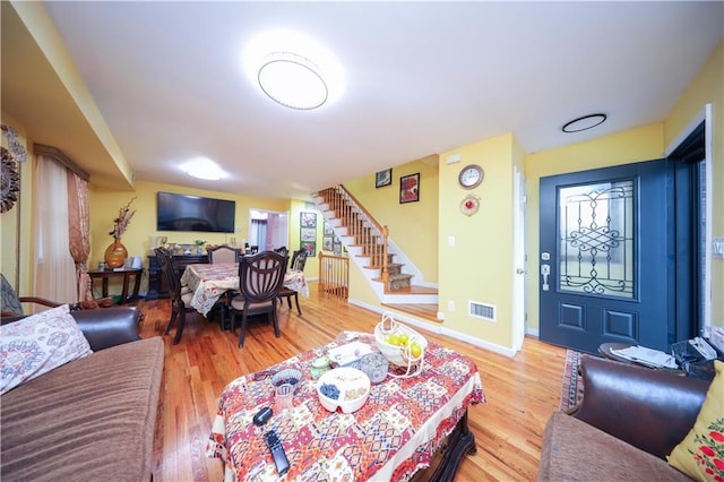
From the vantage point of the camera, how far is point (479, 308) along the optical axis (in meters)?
2.58

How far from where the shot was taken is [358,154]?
294cm

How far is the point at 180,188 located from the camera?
4.79 metres

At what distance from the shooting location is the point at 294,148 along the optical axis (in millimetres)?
2789

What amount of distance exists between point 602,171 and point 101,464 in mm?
3858

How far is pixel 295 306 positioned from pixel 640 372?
12.5ft

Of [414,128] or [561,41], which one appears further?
[414,128]

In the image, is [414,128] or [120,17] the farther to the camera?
[414,128]

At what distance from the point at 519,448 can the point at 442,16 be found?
2334 mm

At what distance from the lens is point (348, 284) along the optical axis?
4277mm

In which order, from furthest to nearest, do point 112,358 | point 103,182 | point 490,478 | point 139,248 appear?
point 139,248 → point 103,182 → point 112,358 → point 490,478

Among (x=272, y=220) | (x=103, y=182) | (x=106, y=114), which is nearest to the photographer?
(x=106, y=114)

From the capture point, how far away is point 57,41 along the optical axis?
1.24 m

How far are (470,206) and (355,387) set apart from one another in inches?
89.5

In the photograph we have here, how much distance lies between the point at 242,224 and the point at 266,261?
146 inches

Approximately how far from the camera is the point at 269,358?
2.21 m

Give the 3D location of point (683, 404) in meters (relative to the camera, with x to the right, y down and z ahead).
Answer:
(1.22, 0.62, 0.88)

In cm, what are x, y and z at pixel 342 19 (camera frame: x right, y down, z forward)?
(-10, -111, 116)

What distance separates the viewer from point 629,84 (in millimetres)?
1610

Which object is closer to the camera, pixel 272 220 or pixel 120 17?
pixel 120 17

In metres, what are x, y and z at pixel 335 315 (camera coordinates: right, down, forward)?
(-0.41, 1.14, 3.57)

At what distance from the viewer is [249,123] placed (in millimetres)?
2199

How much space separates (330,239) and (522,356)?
477cm
